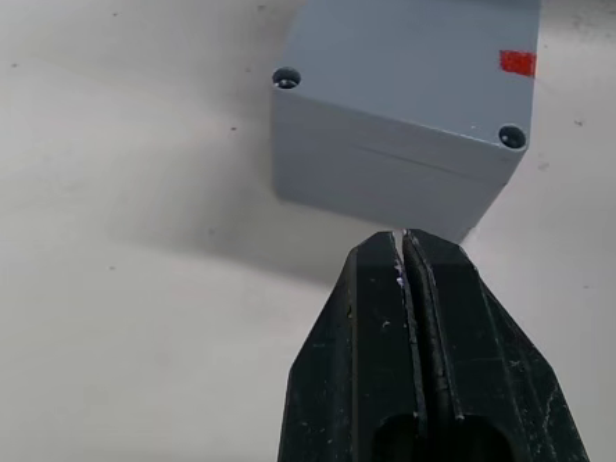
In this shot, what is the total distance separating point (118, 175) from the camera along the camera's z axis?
18.9 centimetres

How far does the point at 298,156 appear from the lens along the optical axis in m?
0.163

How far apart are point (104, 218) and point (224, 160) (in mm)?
44

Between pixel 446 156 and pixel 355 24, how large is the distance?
4.7 cm

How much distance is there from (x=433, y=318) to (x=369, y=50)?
10.1 cm

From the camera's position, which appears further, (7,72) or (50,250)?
(7,72)

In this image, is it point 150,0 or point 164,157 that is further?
point 150,0

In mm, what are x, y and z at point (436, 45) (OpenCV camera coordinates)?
(37, -53, 151)

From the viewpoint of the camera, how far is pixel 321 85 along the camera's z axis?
0.467 feet

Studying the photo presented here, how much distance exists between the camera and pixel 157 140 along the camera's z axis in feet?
0.642

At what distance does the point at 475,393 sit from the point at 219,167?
0.147m

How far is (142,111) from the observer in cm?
20.1

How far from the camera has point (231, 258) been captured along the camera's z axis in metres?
0.177

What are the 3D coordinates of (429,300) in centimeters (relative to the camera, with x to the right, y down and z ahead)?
(1.6, 0.9, 7.2)

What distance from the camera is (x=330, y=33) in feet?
0.496

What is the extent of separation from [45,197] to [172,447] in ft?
0.298

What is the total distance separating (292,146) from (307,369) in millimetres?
101

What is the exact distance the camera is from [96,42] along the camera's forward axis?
215 mm

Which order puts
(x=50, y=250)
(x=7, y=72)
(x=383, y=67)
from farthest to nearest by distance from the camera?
1. (x=7, y=72)
2. (x=50, y=250)
3. (x=383, y=67)

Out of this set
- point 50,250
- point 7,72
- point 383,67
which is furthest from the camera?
point 7,72

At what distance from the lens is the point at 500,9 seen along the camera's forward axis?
0.524 feet

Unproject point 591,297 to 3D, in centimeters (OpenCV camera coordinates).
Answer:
(9.5, 2.2, 17.6)

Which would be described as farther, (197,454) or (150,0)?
(150,0)
